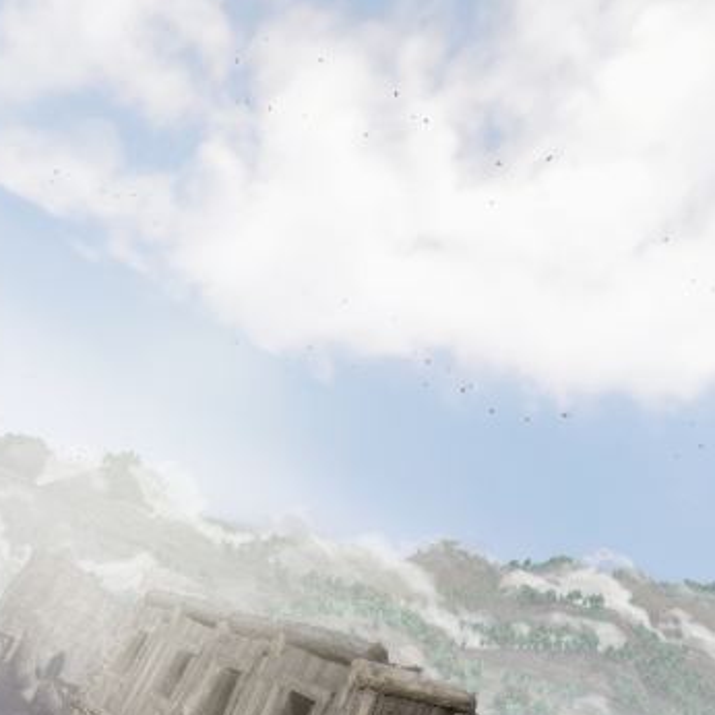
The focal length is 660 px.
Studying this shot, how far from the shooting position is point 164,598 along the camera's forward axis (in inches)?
637

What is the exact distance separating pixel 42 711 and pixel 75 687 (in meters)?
26.0

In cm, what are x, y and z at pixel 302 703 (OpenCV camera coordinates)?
(-105, 581, 1128)

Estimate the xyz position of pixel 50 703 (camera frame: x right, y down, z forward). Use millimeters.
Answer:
(-24958, 27791, 50981)

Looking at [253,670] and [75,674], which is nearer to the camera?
[253,670]

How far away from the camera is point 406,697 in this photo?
1074 cm

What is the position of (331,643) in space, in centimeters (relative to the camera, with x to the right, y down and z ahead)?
(-56, 476, 1121)

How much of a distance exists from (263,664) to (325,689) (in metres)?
2.00

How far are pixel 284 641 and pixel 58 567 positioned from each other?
69480mm

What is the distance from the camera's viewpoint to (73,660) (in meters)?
69.1

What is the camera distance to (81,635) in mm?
70183

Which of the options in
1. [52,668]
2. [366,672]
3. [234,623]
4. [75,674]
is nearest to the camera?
[366,672]

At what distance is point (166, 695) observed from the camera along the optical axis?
46.1 feet

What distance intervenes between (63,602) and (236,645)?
67.6m

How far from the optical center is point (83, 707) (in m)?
15.3

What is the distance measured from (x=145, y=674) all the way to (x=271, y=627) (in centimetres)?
439

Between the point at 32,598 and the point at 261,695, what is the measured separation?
6926 centimetres

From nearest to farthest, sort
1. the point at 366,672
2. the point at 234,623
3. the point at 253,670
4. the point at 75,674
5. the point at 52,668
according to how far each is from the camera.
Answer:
the point at 366,672 < the point at 253,670 < the point at 234,623 < the point at 75,674 < the point at 52,668

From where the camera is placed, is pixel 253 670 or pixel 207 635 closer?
pixel 253 670

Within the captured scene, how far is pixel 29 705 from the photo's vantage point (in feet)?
163

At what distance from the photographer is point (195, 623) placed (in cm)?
1477

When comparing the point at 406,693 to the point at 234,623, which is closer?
the point at 406,693

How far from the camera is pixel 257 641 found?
41.8ft
